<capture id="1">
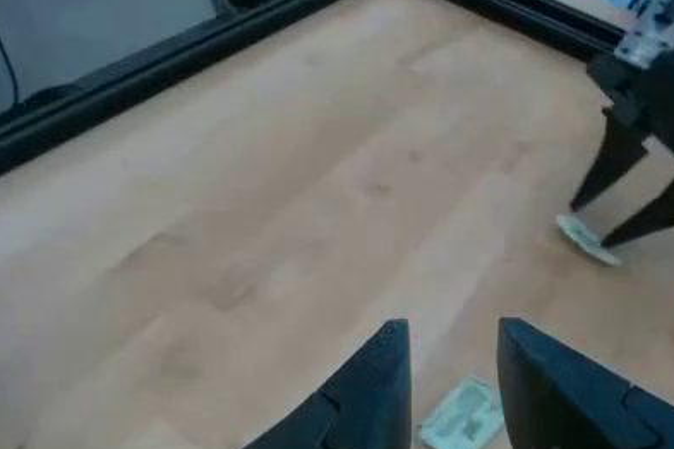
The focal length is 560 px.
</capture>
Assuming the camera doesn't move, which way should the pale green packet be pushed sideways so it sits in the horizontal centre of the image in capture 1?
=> Left
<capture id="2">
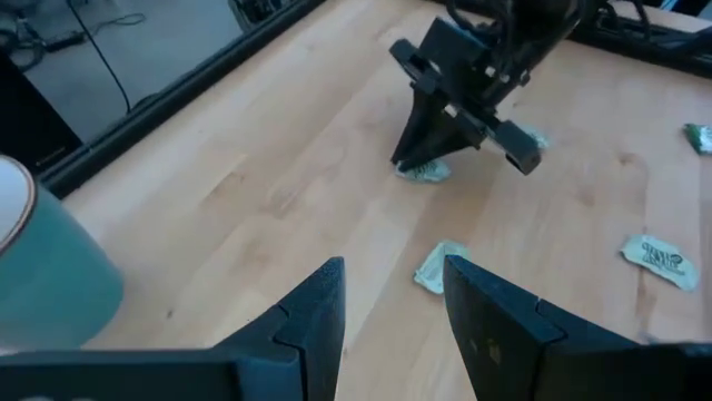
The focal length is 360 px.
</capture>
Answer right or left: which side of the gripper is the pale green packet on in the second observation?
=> Right
